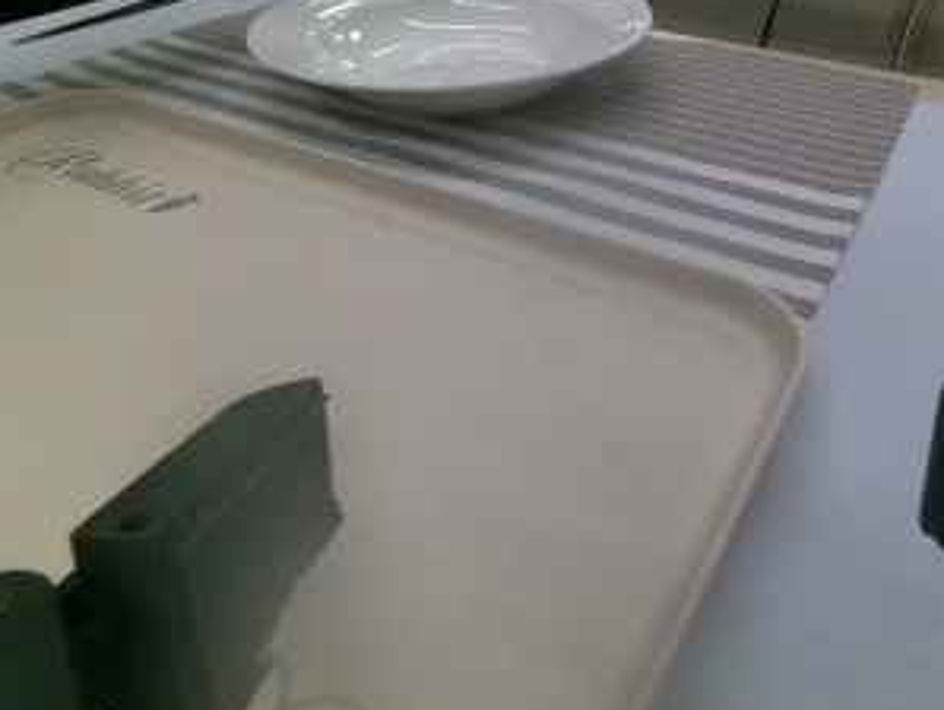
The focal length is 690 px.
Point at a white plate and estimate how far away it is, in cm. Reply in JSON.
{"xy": [432, 49], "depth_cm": 40.7}
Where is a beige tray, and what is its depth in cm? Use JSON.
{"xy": [562, 375], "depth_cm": 20.5}
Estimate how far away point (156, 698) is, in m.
0.06
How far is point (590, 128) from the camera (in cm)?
33.3
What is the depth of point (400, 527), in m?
0.17
